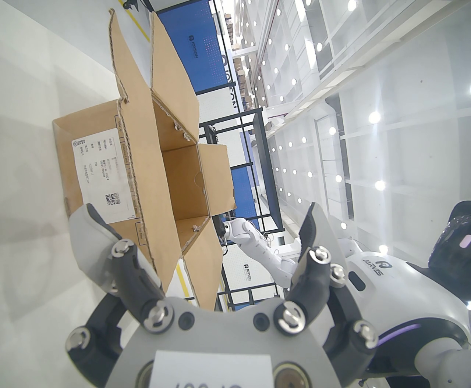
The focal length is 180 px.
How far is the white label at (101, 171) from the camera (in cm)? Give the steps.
True size ≈ 12.8 cm
Opposite edges: (93, 134), (112, 222)
Size in pixels = √((112 − 93)² + (222 − 134)²) = 90 px
Distance = focal length × true size ÷ size in pixels = 180 × 12.8 ÷ 90 = 25.6 cm
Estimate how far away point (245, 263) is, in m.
3.557
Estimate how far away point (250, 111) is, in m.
1.032
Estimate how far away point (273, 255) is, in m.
0.774
